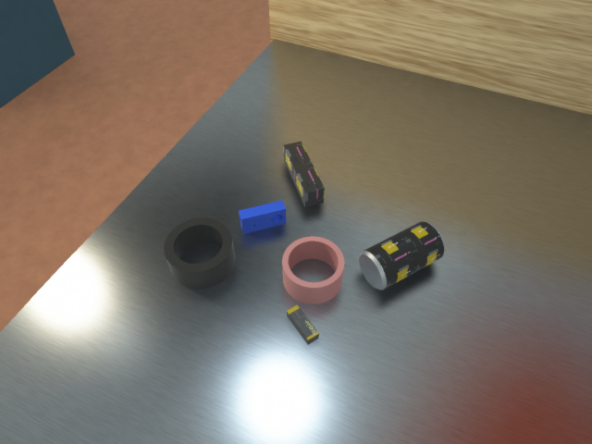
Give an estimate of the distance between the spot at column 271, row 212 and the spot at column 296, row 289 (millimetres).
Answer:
151 mm.
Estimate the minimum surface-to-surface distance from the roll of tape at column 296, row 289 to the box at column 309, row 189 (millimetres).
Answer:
102 mm.
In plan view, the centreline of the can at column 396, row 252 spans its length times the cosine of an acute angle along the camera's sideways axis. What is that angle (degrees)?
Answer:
31°.
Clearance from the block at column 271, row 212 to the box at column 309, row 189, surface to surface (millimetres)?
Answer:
43 mm.
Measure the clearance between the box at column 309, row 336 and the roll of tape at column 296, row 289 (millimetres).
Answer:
15 mm.
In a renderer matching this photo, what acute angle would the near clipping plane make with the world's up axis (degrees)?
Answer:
50°.
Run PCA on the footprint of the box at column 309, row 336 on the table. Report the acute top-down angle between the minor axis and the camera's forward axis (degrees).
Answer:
56°.
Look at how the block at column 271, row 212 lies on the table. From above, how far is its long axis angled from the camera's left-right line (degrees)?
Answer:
18°.
